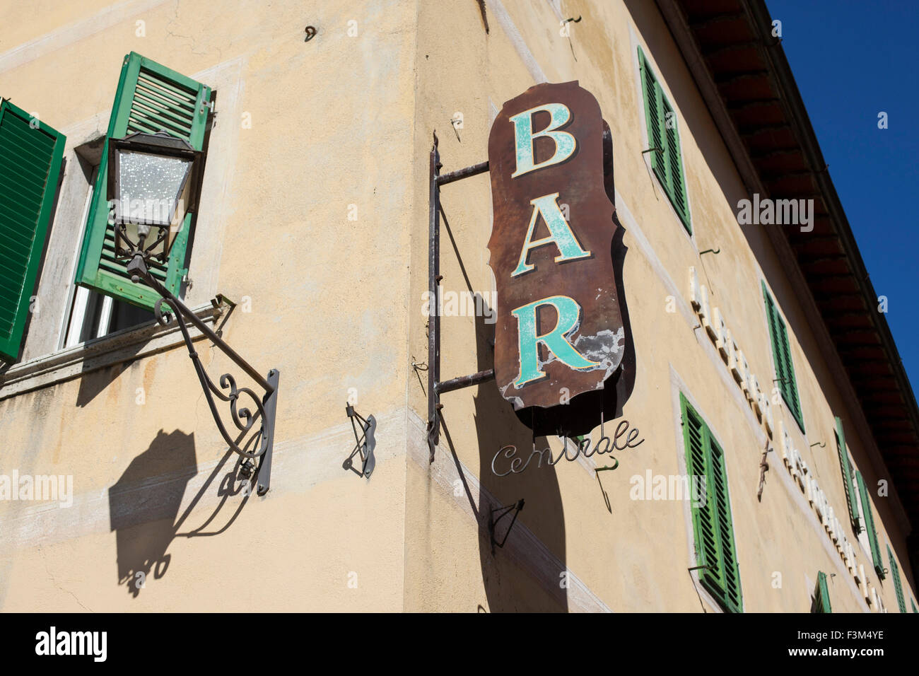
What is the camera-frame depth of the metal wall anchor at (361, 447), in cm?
519.1
